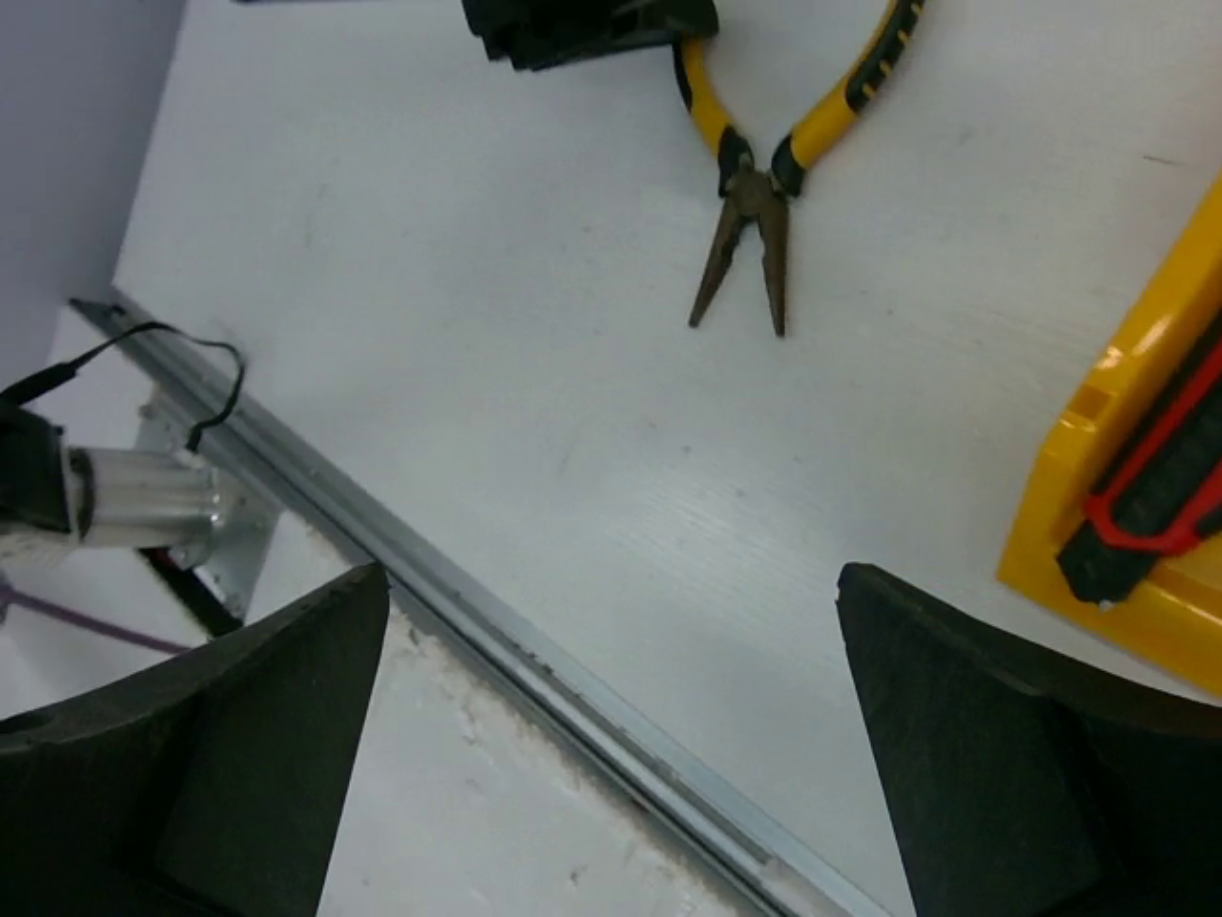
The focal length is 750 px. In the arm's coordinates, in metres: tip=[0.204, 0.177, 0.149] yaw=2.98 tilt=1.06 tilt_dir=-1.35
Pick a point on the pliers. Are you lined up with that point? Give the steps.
Pliers: at (757, 195)
Going straight down, the gripper lands at: (852, 559)
Gap right in the image ~ -0.029 m
Gap up in the image ~ 0.147 m
Image right, in the arm's axes = (cos(yaw), sin(yaw)) = (cos(2.98), sin(2.98)) = (-0.987, 0.161)
Image up, in the arm's axes = (-sin(yaw), cos(yaw)) = (-0.161, -0.987)
Move = gap right * image right + gap up * image up = -0.029 * (-0.987, 0.161) + 0.147 * (-0.161, -0.987) = (0.005, -0.150) m
Target = tip + move = (0.204, 0.177) + (0.005, -0.150) = (0.209, 0.027) m
Length of the move = sqrt(0.005**2 + (-0.150)**2) = 0.150 m
Lined up (within 0.02 m)? 0.150 >= 0.02, so no
